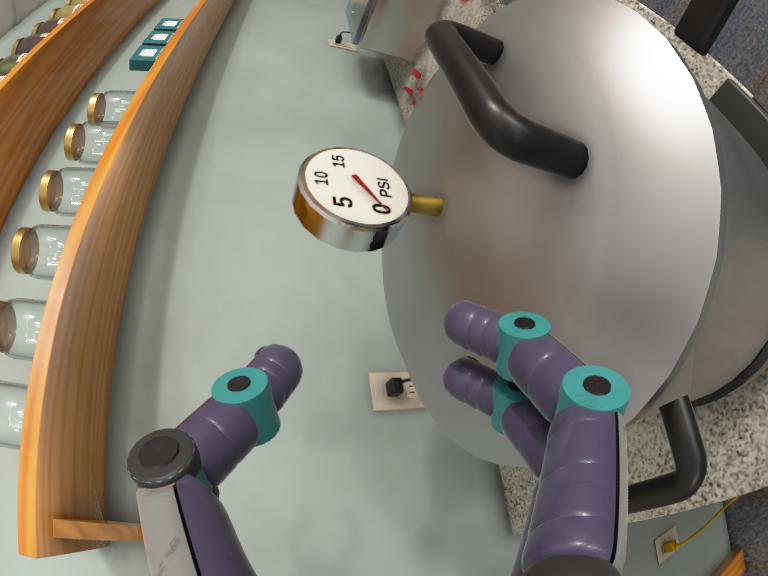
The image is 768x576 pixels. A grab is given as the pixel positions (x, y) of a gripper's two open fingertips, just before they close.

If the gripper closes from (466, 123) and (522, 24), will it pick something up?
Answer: Yes

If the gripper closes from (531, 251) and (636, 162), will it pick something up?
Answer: No

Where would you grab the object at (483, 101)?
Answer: [[473, 143], [542, 40]]

